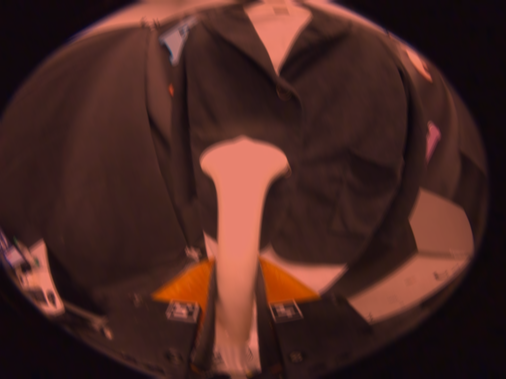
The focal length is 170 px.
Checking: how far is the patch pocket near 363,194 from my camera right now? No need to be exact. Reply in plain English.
The camera is 21 centimeters from the patch pocket near 363,194.
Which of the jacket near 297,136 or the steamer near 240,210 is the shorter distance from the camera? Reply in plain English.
That would be the steamer.
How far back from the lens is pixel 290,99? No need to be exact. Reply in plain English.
That's 19 centimeters.
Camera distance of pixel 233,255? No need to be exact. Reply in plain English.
11 centimeters or so.
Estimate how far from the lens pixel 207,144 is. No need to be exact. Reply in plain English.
Around 28 centimeters.
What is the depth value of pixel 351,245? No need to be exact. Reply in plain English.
About 25 centimeters from the camera.
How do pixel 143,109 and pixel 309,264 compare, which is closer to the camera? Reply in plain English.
The nearer one is pixel 309,264.
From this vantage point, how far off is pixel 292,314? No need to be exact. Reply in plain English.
Roughly 6 centimeters from the viewpoint.
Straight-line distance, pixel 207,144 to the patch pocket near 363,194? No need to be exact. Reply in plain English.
About 27 centimeters, straight-line.
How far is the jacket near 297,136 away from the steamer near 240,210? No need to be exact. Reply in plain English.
Around 15 centimeters.
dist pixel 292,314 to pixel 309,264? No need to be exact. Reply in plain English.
Around 25 centimeters.
